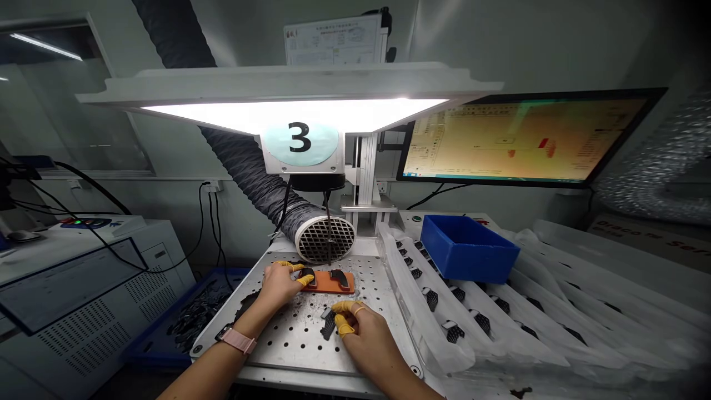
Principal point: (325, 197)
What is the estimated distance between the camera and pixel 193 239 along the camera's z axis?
1.069 metres

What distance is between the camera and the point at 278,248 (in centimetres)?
53.8

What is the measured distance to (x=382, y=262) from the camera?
17.60 inches

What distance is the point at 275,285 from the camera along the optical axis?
291 millimetres

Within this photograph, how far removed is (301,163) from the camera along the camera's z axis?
0.677 ft

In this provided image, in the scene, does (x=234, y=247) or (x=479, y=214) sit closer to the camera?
(x=479, y=214)

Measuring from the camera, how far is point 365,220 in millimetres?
717

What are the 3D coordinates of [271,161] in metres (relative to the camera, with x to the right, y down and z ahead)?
(-0.065, -0.057, 0.210)

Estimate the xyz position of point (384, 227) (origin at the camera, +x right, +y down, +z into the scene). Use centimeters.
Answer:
(18.8, 12.5, 55.8)

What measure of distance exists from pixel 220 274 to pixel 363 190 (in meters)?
1.247

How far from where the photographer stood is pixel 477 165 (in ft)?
1.472

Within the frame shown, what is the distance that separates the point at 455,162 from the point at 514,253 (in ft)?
0.970

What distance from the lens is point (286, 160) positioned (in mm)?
208

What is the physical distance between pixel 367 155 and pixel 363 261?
38.5 centimetres

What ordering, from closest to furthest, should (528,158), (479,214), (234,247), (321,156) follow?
(321,156), (528,158), (479,214), (234,247)

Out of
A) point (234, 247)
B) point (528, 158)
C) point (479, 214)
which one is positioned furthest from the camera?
point (234, 247)

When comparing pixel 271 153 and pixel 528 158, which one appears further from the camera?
pixel 528 158

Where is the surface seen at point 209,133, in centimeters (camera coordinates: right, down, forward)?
(-36.8, -27.0, 55.3)

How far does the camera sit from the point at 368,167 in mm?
517

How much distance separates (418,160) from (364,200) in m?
0.215

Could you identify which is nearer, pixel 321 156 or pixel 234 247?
pixel 321 156

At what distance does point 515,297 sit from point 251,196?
0.688 metres

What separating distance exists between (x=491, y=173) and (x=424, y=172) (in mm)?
161
